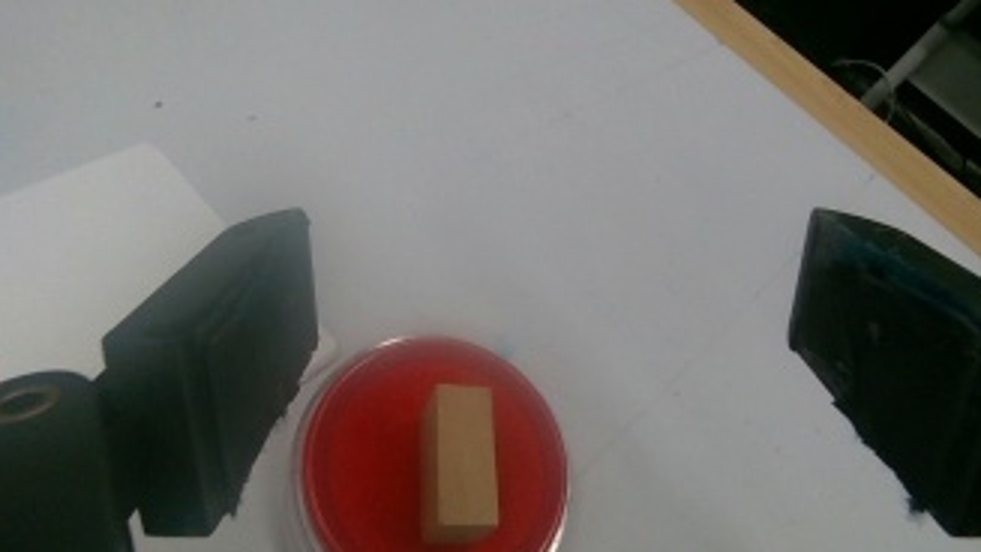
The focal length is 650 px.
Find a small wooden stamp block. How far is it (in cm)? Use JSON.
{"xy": [460, 457], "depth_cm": 16.1}
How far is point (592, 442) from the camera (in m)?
0.215
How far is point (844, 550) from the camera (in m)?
0.220
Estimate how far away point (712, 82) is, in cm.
37.3
